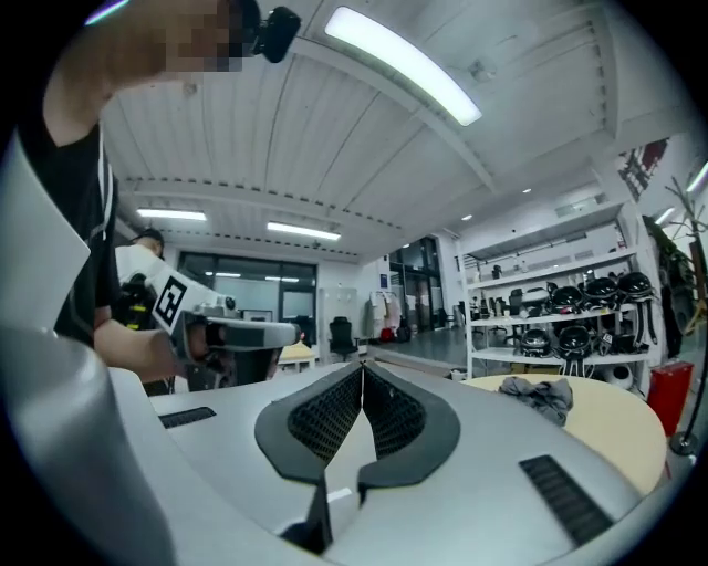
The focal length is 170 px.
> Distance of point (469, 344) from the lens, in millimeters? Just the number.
1604
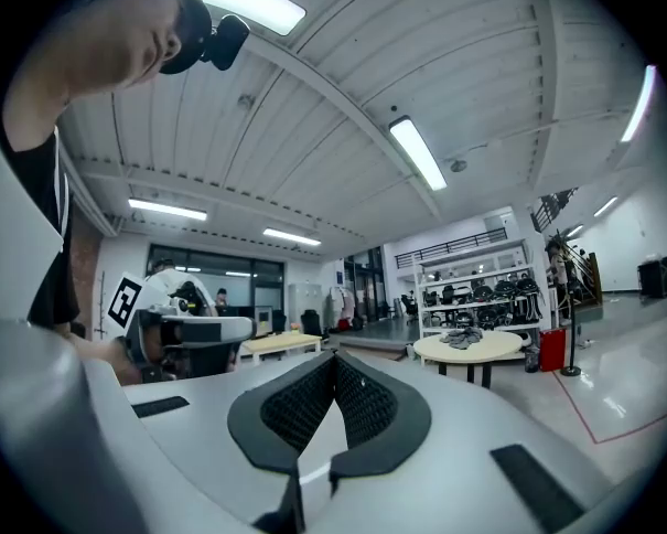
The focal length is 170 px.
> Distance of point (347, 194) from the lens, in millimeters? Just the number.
2487
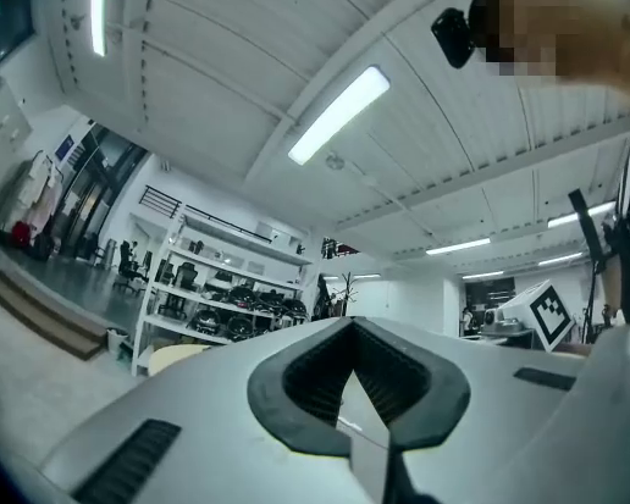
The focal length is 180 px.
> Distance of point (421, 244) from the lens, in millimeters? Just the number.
3696
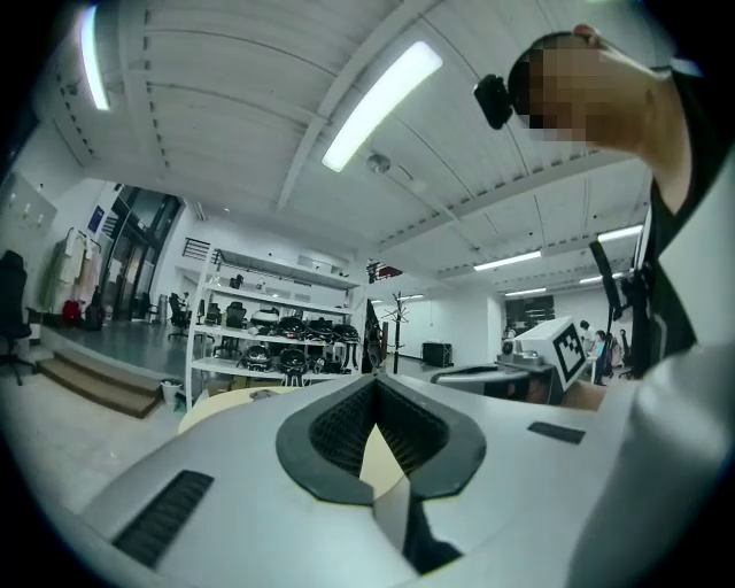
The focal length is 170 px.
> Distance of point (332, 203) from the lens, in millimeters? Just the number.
2269
